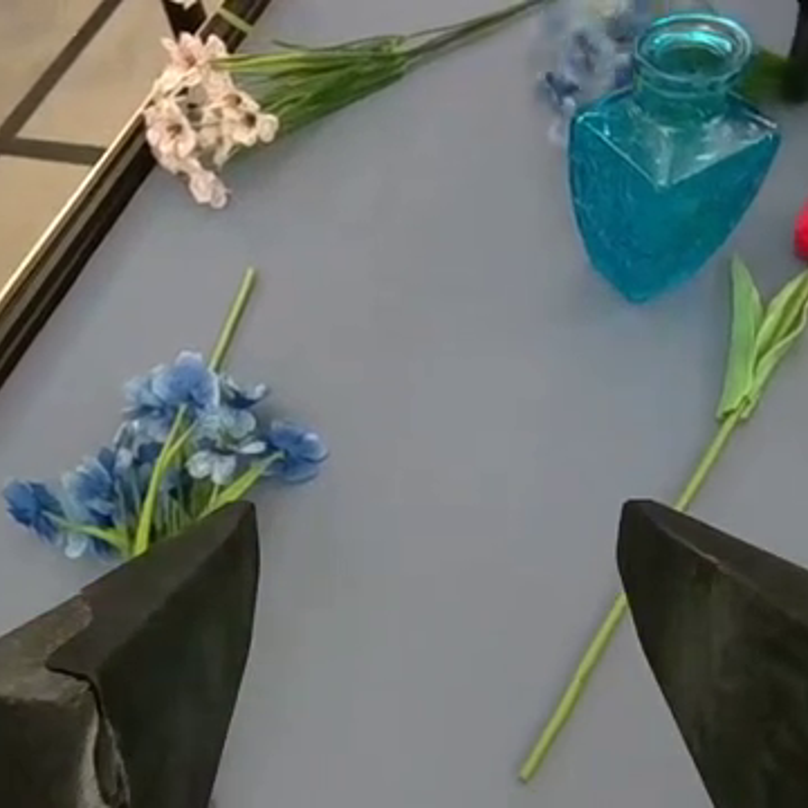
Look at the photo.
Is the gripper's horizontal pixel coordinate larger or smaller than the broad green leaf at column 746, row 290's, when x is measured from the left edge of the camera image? smaller
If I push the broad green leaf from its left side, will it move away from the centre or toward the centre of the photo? away from the centre
